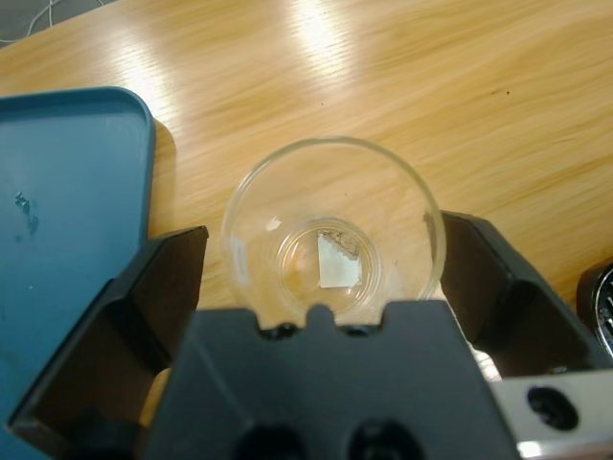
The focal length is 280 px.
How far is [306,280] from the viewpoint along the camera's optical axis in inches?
6.57

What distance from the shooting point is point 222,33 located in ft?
0.684

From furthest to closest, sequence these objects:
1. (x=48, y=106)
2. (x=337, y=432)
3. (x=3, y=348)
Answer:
1. (x=48, y=106)
2. (x=3, y=348)
3. (x=337, y=432)

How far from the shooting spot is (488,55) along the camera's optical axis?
0.659 ft

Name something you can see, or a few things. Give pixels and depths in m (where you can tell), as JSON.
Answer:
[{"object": "clear glass cup", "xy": [334, 231]}, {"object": "blue tray", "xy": [67, 241], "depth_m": 0.175}]

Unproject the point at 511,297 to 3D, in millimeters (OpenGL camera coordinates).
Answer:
(51, -13, -73)

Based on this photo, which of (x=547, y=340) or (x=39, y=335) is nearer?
(x=547, y=340)

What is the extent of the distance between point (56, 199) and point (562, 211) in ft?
1.052

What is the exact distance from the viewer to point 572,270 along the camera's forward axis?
0.167 meters

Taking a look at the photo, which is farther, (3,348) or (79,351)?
(3,348)

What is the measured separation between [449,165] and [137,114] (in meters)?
0.210

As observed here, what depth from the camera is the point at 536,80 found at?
196 millimetres

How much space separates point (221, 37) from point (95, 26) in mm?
103

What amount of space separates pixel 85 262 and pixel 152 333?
0.133 meters

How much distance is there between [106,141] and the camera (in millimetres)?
189

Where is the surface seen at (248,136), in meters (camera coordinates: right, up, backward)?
(-0.043, 0.075, -0.190)

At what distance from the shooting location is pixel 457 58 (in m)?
0.200

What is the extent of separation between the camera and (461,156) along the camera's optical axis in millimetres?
184
